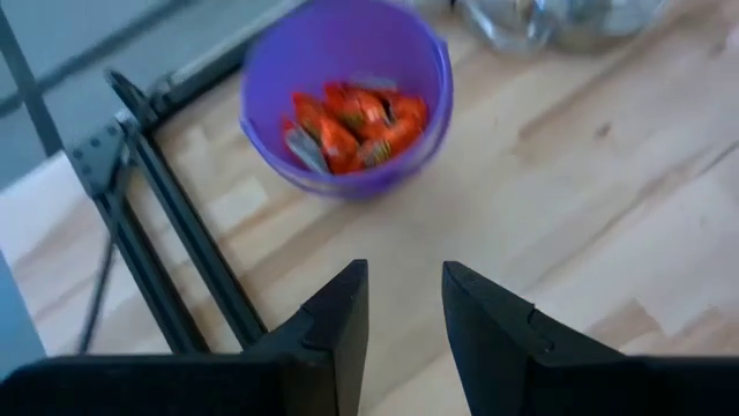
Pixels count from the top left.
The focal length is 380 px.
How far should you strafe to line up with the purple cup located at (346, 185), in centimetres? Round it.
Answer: left 3 centimetres
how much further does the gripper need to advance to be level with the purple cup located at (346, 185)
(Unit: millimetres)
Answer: 147 millimetres
